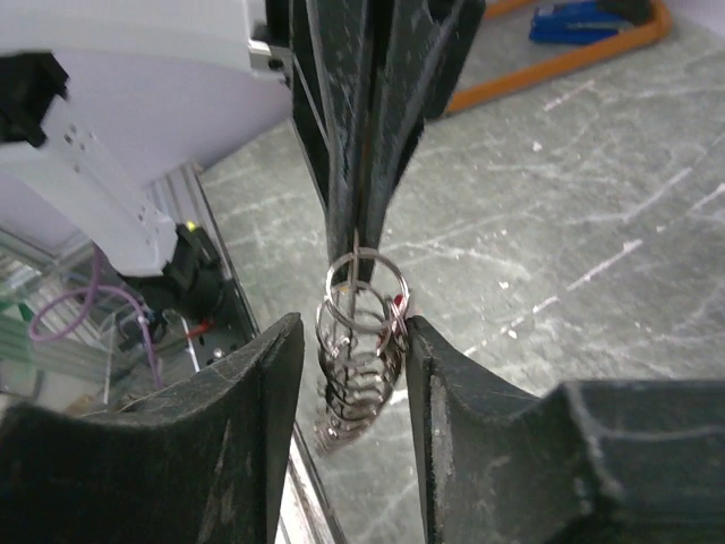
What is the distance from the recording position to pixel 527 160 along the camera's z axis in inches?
22.61

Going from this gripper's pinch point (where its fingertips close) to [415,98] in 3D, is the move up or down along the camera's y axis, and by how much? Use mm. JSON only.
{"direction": "up", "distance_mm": 62}

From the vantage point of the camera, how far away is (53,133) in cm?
31.9

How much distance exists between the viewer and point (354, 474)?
0.458 meters

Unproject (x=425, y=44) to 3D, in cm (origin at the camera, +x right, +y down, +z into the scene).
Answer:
(1.4, -5.8, 11.4)

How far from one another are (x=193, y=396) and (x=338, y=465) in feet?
1.408

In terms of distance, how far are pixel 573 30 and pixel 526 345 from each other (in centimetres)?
46.4

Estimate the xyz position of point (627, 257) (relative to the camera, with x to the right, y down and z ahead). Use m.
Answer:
(0.278, -0.012, 0.480)

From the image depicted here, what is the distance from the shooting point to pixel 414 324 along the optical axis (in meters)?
0.129

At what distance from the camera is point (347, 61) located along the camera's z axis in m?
0.113

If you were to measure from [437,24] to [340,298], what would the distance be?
0.077 m

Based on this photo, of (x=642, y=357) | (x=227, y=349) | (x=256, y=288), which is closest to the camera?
(x=642, y=357)

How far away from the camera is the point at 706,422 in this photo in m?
0.033

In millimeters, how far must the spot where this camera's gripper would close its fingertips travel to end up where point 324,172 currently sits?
51

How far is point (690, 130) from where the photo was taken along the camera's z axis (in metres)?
0.528

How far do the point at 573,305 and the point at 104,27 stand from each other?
0.460 m

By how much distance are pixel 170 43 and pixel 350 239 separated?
0.607 ft

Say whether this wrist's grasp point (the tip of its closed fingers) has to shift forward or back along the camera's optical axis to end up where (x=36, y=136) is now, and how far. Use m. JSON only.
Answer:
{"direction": "forward", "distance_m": 0.152}

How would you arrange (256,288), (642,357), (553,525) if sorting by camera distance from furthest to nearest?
(256,288) > (642,357) > (553,525)

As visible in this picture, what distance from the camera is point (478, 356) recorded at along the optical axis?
47.6 centimetres

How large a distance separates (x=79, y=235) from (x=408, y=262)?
59.1 cm

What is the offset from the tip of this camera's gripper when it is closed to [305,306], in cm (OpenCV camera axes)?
(-8.0, 3.1, 41.8)

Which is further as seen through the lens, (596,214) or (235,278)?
(235,278)

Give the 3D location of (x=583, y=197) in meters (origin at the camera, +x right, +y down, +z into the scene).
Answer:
(0.253, -0.085, 0.527)

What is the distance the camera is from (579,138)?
0.567 meters

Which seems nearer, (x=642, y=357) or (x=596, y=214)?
(x=642, y=357)

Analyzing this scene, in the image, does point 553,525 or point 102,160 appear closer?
point 553,525
